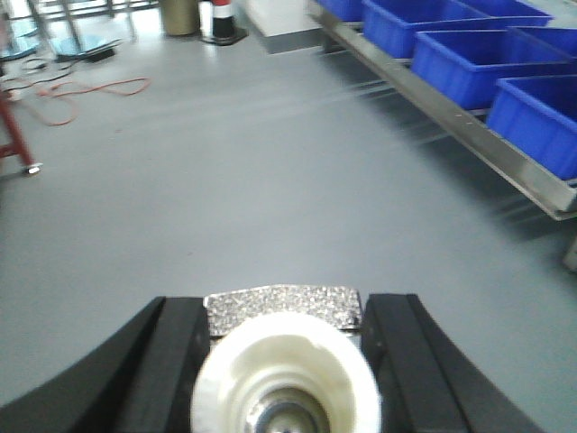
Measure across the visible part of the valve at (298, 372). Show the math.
Real span ~ 4.0 cm
Edge pixels: (199, 372), (371, 372)
Span in the image = 371 - 199 = 172 px
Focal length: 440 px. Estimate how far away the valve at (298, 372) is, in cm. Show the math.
Distance from the camera = focal length * real span / span in the image = 440 * 4.0 / 172 = 10.2 cm
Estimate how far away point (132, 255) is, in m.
1.598
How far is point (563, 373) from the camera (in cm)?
125.4
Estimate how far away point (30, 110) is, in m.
2.456
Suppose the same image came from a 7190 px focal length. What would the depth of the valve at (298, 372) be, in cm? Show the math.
Distance from the camera = focal length * real span / span in the image = 7190 * 4.0 / 172 = 167.2 cm
